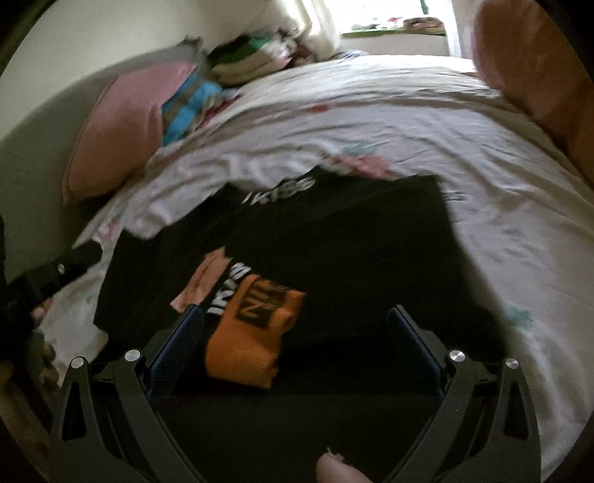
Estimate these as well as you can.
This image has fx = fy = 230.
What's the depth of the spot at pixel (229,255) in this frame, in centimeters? 23.5
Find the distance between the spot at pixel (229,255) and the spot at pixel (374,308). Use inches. 6.1
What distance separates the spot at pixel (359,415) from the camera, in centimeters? 10.8
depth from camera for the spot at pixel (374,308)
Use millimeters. 154
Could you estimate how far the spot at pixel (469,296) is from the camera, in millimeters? 126
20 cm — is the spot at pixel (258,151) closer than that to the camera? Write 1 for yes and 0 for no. 0
